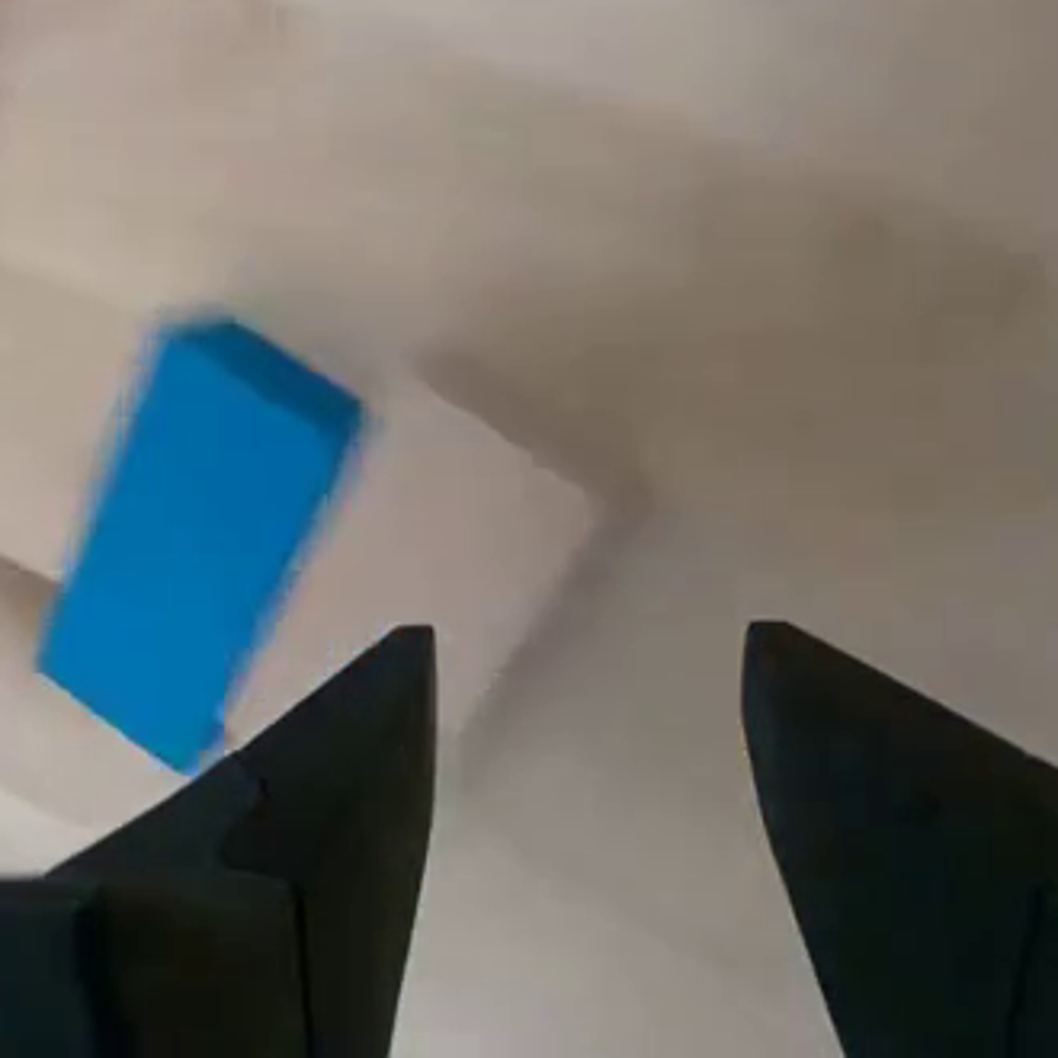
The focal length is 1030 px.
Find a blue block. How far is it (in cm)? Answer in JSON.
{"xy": [242, 428], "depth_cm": 13.5}
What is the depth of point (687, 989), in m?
0.15
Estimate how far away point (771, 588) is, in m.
0.13
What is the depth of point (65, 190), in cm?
14.6
